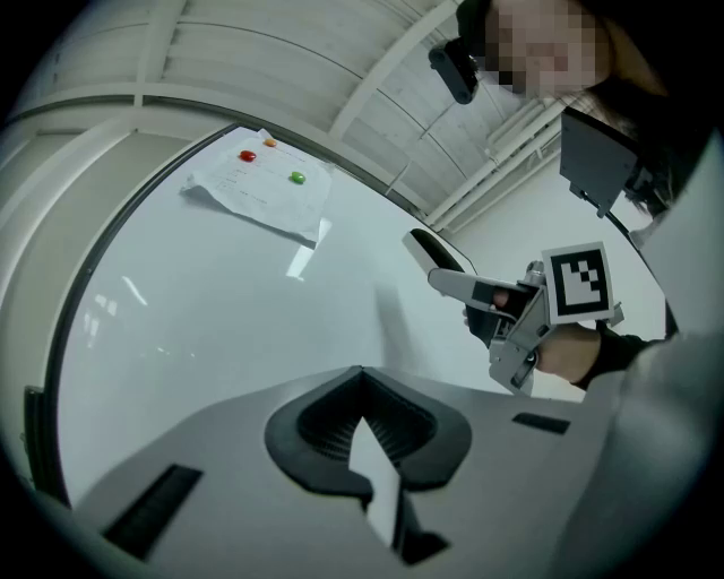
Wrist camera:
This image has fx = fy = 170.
The distance between the lens and point (438, 141) is 1.25m.
Point (391, 161) sits 1.40m from the camera.
The camera is separated from point (347, 162) by 1.34m.
From where the picture was taken, point (301, 179) is about 0.28m away.
The depth at point (387, 343) is 0.22m.
